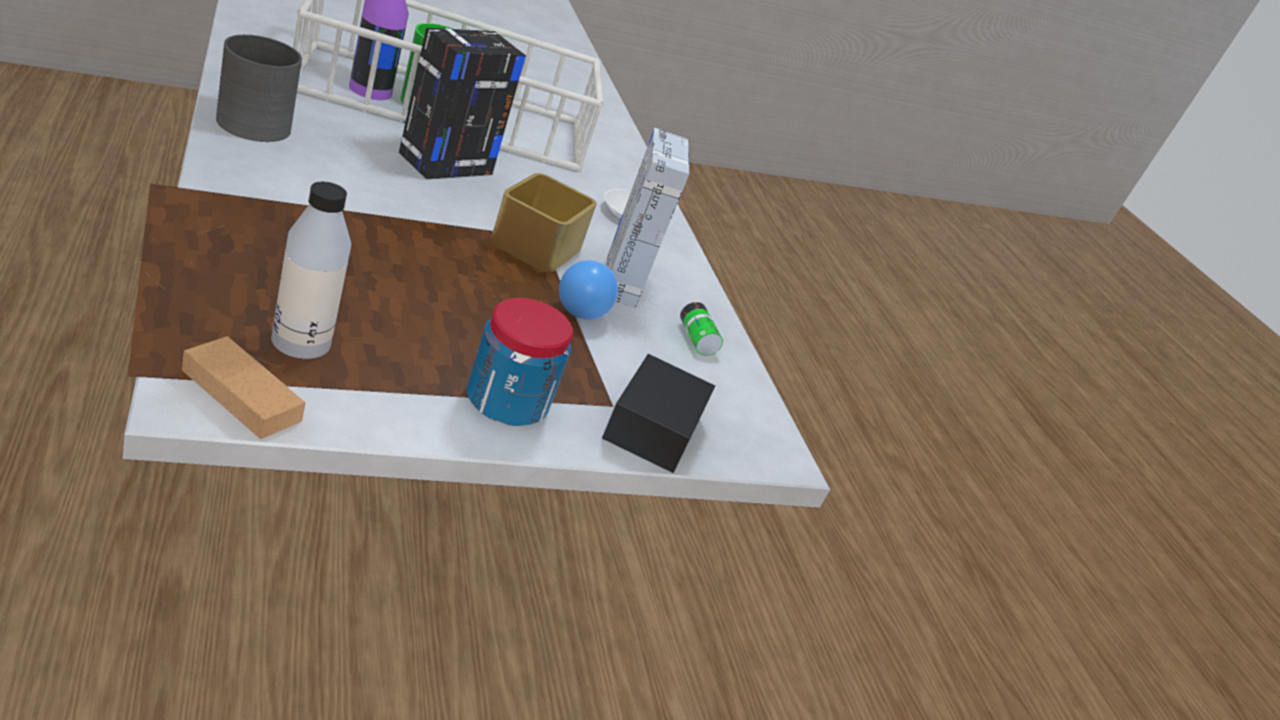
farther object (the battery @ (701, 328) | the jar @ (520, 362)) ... The battery.
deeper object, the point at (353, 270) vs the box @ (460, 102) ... The box @ (460, 102).
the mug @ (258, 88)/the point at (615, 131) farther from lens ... The point at (615, 131).
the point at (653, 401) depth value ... 962 millimetres.
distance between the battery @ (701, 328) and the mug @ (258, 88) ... 580 millimetres.
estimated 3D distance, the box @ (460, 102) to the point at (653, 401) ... 495 millimetres.
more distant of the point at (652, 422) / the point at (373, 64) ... The point at (373, 64).
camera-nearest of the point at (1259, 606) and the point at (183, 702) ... The point at (183, 702).
